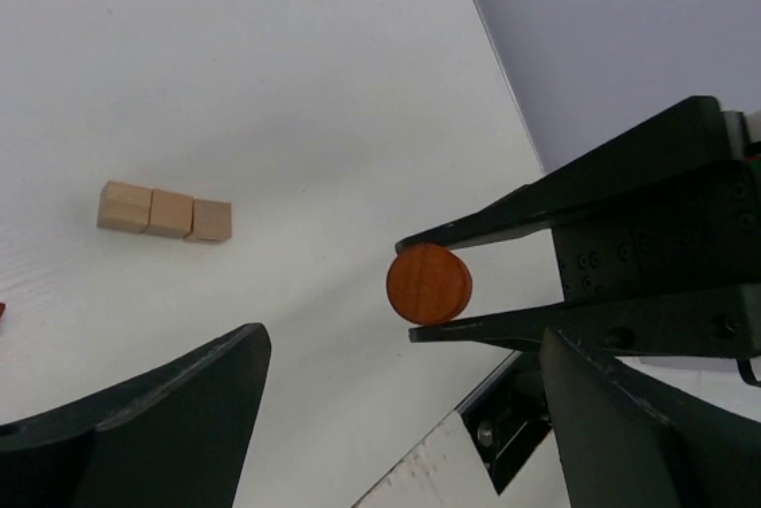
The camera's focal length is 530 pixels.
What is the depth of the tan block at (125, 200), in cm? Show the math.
Real size ≈ 3.5 cm
Edges: (121, 230), (128, 184)
Size in pixels = √((128 - 121)² + (230 - 184)²) = 47 px
Depth = focal length × real size / size in pixels = 530 × 3.5 / 47 = 39.5 cm
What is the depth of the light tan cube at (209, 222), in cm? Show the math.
Real size ≈ 3.4 cm
Edges: (207, 243), (212, 201)
Size in pixels = √((212 - 207)² + (243 - 201)²) = 42 px
Depth = focal length × real size / size in pixels = 530 × 3.4 / 42 = 42.9 cm
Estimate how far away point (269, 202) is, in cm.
48.9
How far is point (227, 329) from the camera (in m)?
0.447
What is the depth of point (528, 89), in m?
0.798
